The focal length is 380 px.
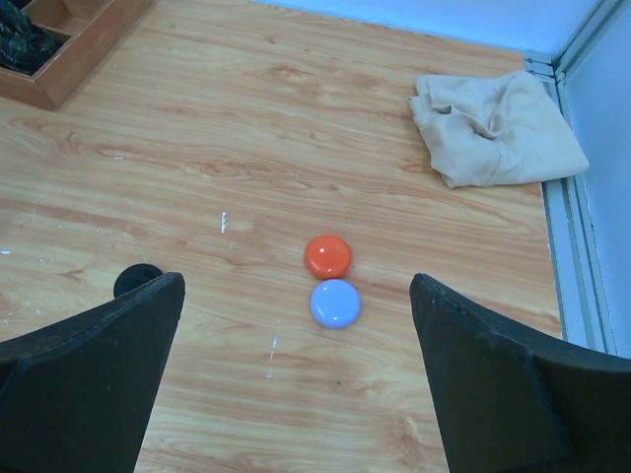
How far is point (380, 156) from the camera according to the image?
490mm

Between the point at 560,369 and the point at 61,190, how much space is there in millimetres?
493

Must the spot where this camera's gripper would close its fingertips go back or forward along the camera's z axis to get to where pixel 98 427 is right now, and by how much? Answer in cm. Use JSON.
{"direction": "back", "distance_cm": 5.7}

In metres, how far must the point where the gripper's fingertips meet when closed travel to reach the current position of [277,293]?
0.25

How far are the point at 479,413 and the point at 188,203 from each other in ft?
1.29

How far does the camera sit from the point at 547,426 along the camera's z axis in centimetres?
6.6

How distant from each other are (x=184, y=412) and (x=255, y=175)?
0.26 metres

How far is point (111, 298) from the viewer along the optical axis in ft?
1.23

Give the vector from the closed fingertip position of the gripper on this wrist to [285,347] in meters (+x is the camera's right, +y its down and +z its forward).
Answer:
(-0.020, 0.090, 0.219)

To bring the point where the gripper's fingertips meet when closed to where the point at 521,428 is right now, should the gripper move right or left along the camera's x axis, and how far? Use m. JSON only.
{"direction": "right", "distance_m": 0.047}

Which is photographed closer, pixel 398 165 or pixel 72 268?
pixel 72 268

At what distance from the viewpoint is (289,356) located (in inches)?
14.36

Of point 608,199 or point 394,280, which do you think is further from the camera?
point 608,199

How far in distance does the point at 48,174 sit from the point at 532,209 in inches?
22.76

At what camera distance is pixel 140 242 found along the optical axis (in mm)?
406

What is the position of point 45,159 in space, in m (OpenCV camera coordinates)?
(-0.313, -0.088, 0.445)

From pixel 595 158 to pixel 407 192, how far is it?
0.30 m

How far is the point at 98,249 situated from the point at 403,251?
1.074 feet

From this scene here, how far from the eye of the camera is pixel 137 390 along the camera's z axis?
11.2 centimetres

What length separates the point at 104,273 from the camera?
387mm

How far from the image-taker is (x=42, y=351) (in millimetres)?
75

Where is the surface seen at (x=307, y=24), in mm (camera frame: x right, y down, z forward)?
(-9, -334, 607)

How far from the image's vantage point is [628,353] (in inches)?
16.35

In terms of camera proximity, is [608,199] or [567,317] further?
[608,199]

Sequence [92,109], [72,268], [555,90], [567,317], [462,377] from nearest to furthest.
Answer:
[462,377] < [72,268] < [567,317] < [92,109] < [555,90]

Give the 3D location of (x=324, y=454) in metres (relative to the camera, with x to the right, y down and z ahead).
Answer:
(0.011, 0.191, 0.329)

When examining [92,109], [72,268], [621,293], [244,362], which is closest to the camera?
[244,362]
